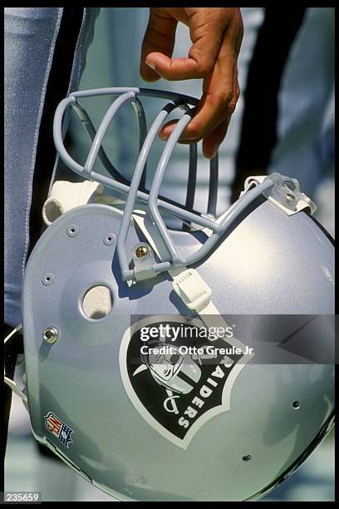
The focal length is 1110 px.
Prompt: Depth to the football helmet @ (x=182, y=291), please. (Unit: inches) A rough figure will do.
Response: 35 in

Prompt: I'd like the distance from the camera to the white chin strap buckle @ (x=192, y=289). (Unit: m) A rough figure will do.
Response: 0.89 m

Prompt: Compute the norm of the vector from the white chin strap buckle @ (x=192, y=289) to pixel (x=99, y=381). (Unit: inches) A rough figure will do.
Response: 4 in

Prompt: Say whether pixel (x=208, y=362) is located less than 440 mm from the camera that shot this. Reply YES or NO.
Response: NO

